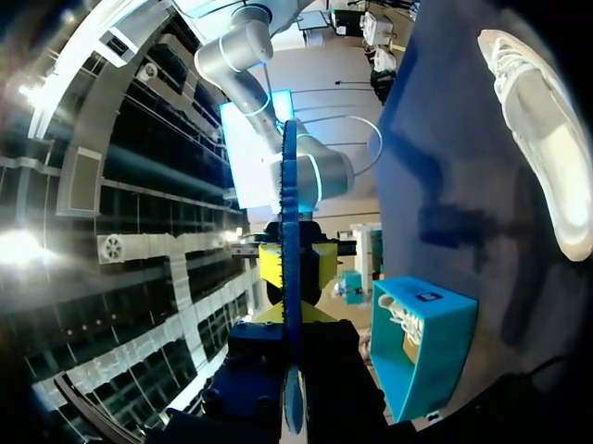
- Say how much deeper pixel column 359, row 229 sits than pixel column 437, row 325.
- 1.55 m
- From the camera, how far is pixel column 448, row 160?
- 0.31 m
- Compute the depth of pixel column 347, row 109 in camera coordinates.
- 2.02 m
